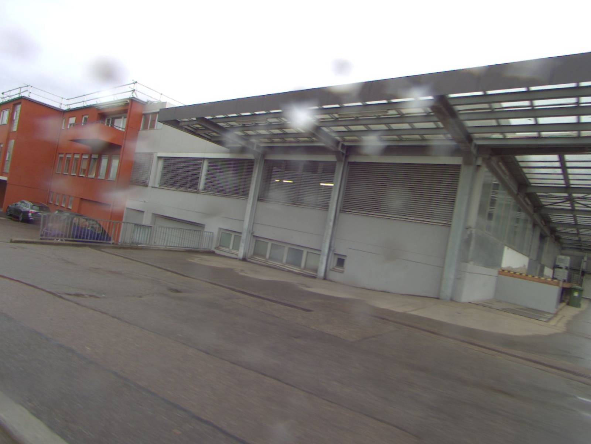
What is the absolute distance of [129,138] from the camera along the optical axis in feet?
80.5

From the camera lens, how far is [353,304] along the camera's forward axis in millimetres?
8795

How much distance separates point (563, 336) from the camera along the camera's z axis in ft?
27.4

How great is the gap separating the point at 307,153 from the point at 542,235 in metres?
21.6

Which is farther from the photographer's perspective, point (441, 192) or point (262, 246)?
point (262, 246)

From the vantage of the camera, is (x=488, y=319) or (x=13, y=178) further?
(x=13, y=178)

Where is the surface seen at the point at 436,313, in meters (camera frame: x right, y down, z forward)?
(3.47, 2.17, 8.94)

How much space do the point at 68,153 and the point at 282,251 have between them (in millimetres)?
24953

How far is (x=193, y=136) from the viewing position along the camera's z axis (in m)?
16.9

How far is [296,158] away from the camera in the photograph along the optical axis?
51.4 ft

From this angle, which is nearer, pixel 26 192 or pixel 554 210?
pixel 554 210

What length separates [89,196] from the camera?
26999mm

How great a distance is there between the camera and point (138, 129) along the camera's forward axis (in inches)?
981

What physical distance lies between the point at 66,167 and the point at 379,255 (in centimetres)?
2983

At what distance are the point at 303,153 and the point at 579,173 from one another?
1073cm

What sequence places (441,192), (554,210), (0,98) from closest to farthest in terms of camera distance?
(441,192) → (554,210) → (0,98)

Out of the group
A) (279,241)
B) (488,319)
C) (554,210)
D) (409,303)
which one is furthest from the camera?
(554,210)

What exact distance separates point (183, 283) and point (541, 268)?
28350 mm

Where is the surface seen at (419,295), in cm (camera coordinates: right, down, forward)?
(395, 227, 1161)

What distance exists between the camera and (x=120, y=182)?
24435 mm

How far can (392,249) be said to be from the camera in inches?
488

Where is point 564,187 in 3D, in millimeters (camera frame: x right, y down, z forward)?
(10940, -1362, 14831)

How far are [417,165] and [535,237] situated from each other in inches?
588
